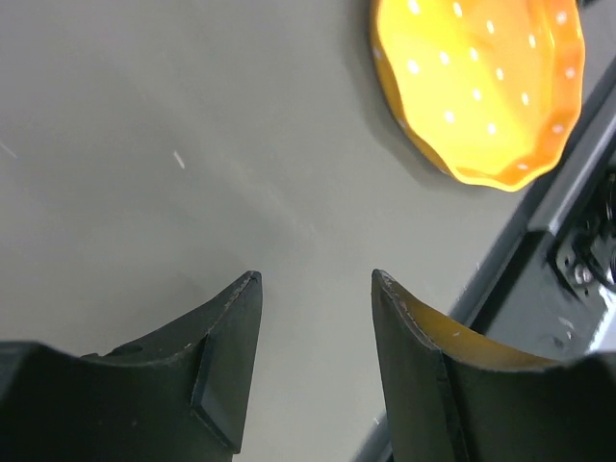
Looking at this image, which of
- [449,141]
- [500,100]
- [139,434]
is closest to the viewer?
[139,434]

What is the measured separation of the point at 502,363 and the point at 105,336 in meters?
0.16

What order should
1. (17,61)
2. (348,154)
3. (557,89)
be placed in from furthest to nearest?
(557,89) > (348,154) > (17,61)

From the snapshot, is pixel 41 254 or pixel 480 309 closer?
pixel 41 254

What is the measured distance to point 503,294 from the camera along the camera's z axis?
0.29 metres

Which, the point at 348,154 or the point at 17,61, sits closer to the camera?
the point at 17,61

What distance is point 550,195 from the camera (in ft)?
1.03

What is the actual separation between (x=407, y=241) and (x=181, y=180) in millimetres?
142

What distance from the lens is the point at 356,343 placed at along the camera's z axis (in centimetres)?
22.6

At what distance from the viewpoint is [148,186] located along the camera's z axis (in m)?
0.17

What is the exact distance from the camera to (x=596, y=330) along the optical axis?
33.8 centimetres

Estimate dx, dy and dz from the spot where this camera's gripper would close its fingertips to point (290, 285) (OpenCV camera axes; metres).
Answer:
(-0.013, 0.010, 0.056)

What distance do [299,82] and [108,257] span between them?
130 millimetres

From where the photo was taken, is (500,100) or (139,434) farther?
(500,100)

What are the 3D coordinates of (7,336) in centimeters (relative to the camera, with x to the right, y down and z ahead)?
(-12.2, 4.2, 14.9)

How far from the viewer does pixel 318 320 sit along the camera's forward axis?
8.41 inches

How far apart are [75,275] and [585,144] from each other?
400 millimetres

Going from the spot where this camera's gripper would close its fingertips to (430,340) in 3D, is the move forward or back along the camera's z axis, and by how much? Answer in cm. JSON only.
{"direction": "back", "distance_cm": 6.8}

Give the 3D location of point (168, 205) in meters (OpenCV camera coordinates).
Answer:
(-0.067, -0.012, 0.175)

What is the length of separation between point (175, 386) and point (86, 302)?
0.12 meters

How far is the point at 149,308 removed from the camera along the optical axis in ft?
0.57

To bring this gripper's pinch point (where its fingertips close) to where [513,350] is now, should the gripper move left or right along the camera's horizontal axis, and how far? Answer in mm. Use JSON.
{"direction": "right", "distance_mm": 39}

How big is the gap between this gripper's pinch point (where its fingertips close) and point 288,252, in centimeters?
5.7

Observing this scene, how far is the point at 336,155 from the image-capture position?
215 mm

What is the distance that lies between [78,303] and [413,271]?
0.613 ft

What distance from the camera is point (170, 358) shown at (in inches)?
2.57

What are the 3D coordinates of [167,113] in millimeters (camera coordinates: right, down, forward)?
(-67, -55, 173)
